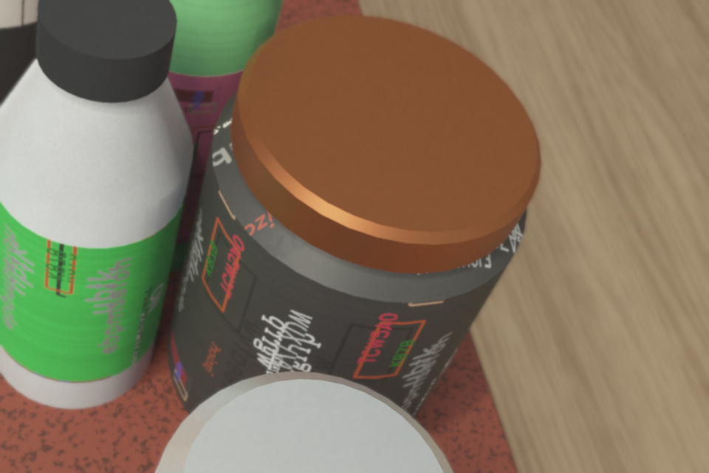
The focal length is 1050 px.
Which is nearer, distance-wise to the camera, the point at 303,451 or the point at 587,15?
the point at 303,451

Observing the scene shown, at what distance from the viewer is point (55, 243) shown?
25.5cm

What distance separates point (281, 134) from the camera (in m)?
0.243

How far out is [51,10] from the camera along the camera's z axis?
8.95 inches

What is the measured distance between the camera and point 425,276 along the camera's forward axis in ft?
0.815

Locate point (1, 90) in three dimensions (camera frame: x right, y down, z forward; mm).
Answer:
(-125, -52, 372)

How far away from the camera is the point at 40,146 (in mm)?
241

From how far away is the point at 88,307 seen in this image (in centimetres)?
27.6

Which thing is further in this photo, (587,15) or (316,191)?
(587,15)

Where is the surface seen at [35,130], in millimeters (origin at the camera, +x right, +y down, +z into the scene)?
(-73, -24, 240)

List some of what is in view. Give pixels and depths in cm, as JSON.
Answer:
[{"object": "jar", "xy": [351, 211], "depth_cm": 23.4}]

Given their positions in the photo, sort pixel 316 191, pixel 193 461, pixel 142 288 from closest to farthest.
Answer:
pixel 193 461 < pixel 316 191 < pixel 142 288

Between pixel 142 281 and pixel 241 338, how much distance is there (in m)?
0.031

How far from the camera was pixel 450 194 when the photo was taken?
0.245 metres

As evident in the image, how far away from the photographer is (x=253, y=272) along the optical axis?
0.836ft

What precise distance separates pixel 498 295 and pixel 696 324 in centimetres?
26.5

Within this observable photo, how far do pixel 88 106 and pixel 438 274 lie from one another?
8.9 cm
